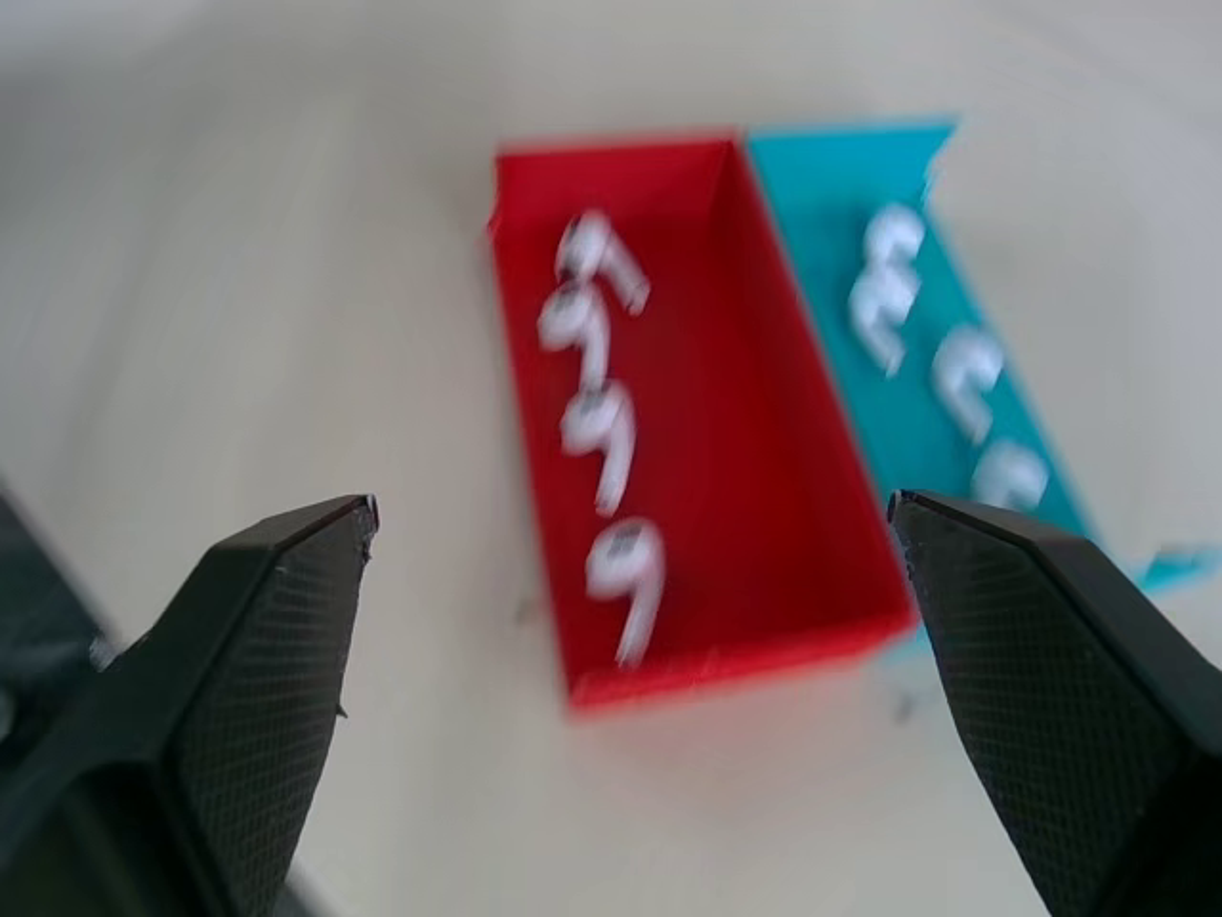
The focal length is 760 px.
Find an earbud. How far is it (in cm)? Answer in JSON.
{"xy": [625, 562], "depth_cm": 19.1}
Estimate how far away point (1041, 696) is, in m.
0.07
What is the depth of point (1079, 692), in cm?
6.5
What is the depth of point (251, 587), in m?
0.07
